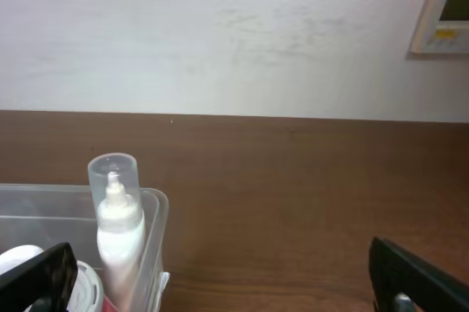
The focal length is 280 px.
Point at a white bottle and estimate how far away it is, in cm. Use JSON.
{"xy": [122, 229], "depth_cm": 18.5}
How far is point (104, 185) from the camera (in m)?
0.172
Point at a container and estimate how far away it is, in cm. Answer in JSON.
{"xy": [2, 216], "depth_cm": 25.2}
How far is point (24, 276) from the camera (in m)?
0.070
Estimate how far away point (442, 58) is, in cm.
54.4
